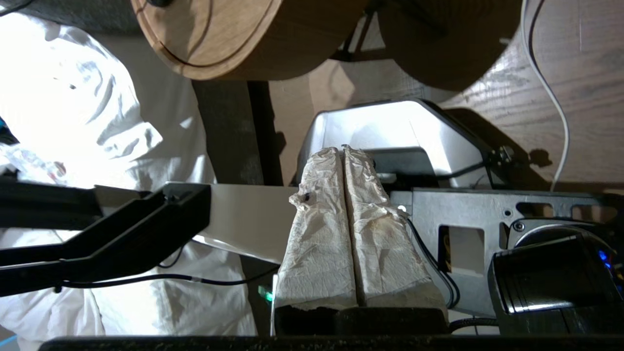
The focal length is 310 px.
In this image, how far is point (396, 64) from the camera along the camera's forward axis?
2.858 ft

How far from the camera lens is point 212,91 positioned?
977 millimetres

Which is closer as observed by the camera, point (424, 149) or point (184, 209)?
point (184, 209)

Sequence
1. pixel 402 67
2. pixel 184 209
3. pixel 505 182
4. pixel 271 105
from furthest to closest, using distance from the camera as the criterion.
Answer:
pixel 271 105 > pixel 402 67 > pixel 505 182 > pixel 184 209

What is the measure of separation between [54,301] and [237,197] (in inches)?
45.13

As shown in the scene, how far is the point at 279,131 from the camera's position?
1.200 meters

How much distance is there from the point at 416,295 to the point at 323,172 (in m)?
0.045

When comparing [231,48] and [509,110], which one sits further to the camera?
[509,110]

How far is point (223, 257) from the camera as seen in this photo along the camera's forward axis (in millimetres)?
950

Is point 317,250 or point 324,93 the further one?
point 324,93

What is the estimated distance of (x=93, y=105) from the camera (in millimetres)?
725

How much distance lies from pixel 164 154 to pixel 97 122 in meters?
0.169

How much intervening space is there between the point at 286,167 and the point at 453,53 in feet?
2.242

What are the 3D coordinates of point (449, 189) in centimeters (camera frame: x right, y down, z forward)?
(18.2, 1.9, 40.8)

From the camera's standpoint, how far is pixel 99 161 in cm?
76.0

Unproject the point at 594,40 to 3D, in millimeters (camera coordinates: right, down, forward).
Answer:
(556, -264, 604)

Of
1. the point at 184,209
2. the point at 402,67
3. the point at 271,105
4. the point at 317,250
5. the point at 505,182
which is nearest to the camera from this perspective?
the point at 317,250

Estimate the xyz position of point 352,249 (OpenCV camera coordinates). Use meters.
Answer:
(0.011, 0.019, 0.081)

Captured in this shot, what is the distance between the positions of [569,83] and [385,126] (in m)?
0.390

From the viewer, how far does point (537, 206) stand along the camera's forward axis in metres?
0.353

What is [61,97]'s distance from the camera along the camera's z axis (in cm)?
71.8

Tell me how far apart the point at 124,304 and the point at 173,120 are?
23.65 inches

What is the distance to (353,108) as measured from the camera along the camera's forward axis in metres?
0.721
